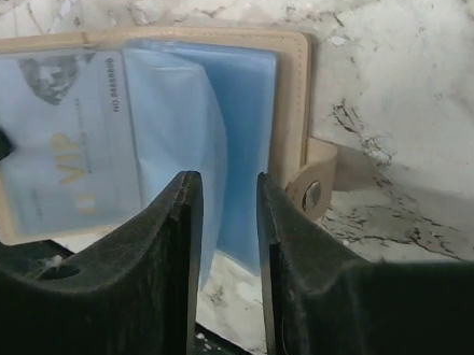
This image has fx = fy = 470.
1. Does the end effector need a leftward or rightward shift to align with the silvery credit card at (53, 91)?
My answer: left.
2. What is the projected distance from the fingertips to the silvery credit card at (53, 91) along the approach direction?
Still 0.055m.
